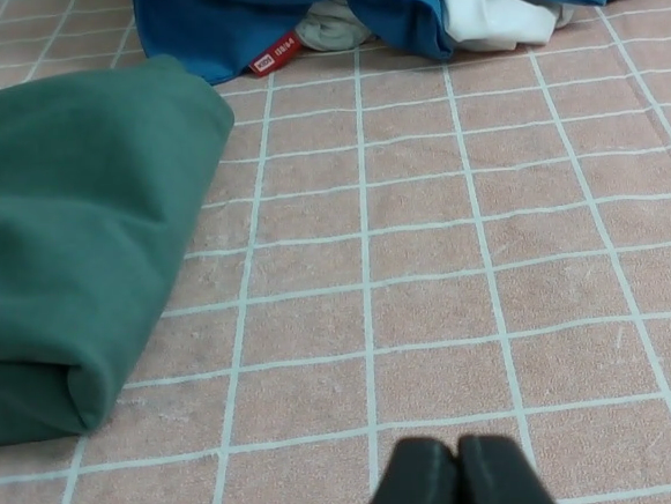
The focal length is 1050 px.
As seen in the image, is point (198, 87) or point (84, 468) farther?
point (198, 87)

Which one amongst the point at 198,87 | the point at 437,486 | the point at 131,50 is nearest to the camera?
the point at 437,486

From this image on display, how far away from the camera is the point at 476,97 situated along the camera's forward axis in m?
0.539

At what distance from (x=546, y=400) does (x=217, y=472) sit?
110 mm

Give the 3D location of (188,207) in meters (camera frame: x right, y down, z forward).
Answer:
(-0.061, -0.019, 0.441)

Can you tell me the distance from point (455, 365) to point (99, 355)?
0.120m

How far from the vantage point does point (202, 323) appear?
1.343ft

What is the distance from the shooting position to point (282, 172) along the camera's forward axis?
500 millimetres

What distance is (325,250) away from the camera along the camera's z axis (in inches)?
17.30

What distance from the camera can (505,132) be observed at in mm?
504

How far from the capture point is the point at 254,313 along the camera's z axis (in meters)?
0.410

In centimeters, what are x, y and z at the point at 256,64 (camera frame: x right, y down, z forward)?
(-4.4, -10.5, 59.0)

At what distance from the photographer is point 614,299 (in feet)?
1.264

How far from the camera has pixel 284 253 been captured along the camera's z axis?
1.450 ft

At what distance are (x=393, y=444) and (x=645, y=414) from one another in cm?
8.2

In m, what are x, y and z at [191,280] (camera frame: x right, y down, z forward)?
(-0.059, 0.012, 0.435)

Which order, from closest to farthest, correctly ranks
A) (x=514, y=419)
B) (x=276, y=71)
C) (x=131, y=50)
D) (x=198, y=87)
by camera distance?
(x=514, y=419) → (x=198, y=87) → (x=276, y=71) → (x=131, y=50)

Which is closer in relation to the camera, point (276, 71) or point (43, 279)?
point (43, 279)

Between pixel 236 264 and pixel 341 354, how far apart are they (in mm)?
79

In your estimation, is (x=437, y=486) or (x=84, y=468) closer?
(x=437, y=486)

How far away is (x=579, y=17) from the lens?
607 millimetres

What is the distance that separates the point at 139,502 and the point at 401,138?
24.0cm

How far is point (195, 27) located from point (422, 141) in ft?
0.532
